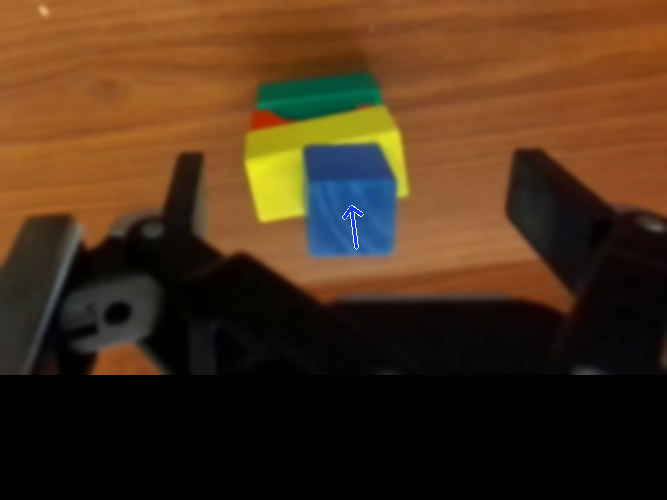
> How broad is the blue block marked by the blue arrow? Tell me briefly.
It measures about 2.8 cm.
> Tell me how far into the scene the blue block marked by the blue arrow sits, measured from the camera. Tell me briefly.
It's roughly 17.7 cm from the lens.
